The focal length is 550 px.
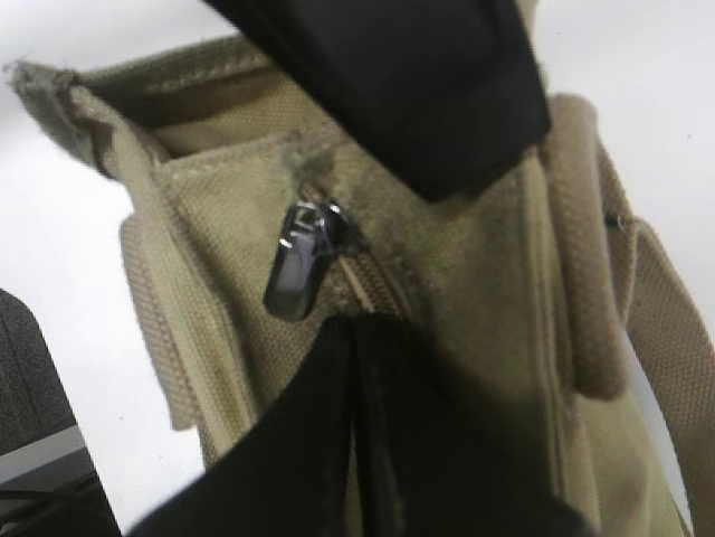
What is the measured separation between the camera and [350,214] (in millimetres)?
110

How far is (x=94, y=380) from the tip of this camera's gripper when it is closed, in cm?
23.2

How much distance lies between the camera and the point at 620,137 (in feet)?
0.922

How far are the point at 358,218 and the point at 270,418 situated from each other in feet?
0.146

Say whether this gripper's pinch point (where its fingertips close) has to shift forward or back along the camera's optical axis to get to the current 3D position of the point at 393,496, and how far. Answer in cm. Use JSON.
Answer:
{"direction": "back", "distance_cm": 6.0}

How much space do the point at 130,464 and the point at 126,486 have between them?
0.40 inches

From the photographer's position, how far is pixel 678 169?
0.893ft

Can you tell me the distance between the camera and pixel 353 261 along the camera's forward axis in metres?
0.110

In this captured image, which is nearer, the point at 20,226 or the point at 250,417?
the point at 250,417

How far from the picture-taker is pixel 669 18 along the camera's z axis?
0.957ft

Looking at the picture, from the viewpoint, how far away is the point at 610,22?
29.6 cm

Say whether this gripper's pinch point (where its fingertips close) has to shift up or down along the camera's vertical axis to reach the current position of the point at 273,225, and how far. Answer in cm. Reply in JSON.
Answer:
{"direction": "up", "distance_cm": 3.0}

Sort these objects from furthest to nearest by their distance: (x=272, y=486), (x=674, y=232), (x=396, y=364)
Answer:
1. (x=674, y=232)
2. (x=396, y=364)
3. (x=272, y=486)

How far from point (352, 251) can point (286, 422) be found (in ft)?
0.132

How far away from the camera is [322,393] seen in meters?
0.087

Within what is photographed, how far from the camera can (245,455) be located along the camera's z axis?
0.071m

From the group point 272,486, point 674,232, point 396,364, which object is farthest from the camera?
point 674,232

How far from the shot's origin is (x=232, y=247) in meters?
0.112

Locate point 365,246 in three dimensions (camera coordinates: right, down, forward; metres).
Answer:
(0.001, 0.000, 0.110)

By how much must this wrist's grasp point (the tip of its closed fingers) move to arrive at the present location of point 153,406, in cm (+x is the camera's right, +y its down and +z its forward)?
(-10.7, 5.8, 16.9)

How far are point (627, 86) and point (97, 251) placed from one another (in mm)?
302

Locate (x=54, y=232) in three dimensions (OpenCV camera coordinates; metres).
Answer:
(-0.178, -0.009, 0.322)

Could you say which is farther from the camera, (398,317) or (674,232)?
(674,232)

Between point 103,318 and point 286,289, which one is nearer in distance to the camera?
point 286,289

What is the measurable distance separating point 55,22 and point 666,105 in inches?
14.23

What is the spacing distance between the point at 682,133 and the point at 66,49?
0.355 m

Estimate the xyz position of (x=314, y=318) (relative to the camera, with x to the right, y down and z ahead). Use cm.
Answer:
(-0.9, 1.4, 11.3)
